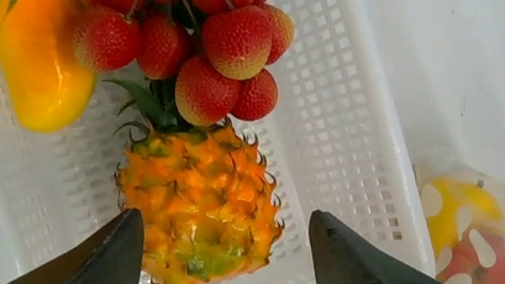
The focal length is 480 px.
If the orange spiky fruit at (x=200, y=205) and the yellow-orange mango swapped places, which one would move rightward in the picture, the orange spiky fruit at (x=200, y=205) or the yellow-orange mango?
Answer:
The yellow-orange mango.
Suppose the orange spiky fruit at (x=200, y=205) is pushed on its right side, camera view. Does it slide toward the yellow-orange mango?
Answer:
Yes.
